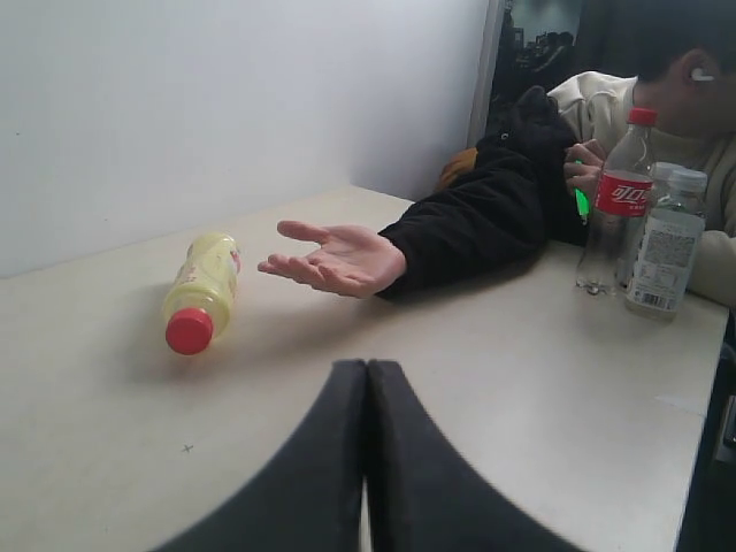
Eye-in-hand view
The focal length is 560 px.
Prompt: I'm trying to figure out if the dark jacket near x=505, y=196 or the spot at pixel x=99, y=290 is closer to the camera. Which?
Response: the spot at pixel x=99, y=290

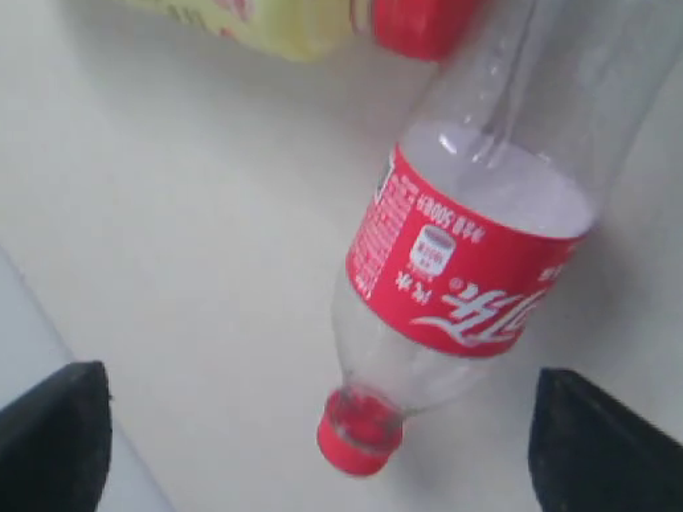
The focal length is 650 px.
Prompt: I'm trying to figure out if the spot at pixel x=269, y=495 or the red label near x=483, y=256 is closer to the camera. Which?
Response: the red label near x=483, y=256

